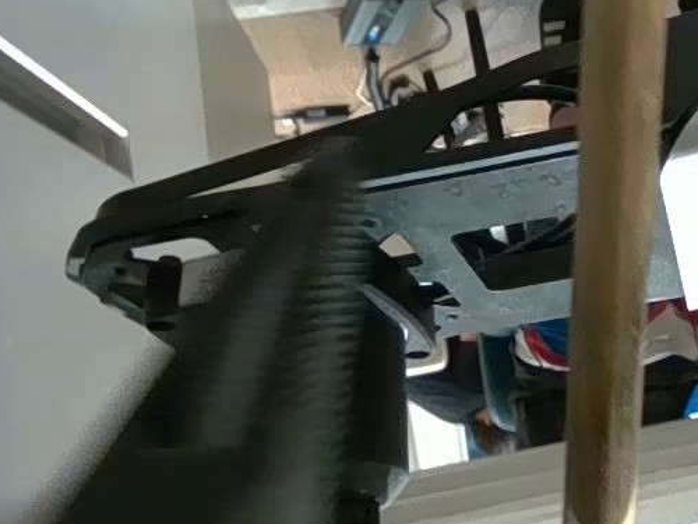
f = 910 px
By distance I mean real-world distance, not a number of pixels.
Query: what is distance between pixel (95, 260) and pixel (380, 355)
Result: 11.0 centimetres
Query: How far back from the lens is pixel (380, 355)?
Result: 36.1 centimetres
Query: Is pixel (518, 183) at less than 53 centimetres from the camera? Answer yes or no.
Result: yes
